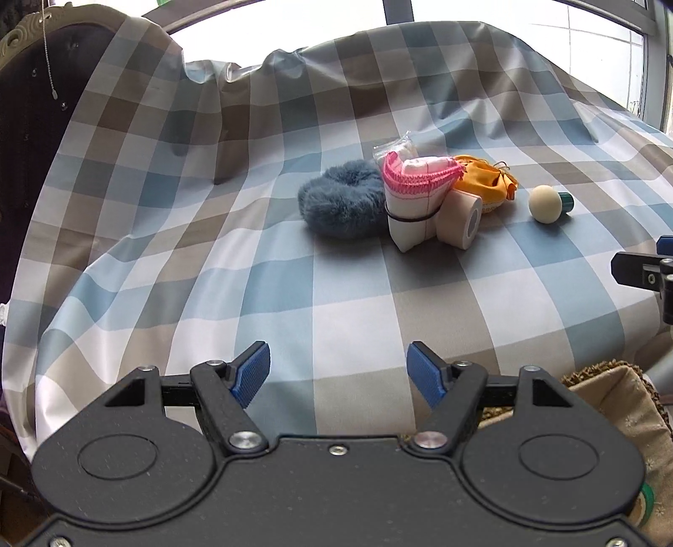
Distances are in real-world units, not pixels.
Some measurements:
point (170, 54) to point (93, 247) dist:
389mm
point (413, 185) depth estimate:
222mm
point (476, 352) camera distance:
192mm
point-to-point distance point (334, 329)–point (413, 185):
121mm
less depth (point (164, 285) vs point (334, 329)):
point (334, 329)
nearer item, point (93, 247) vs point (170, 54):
point (93, 247)
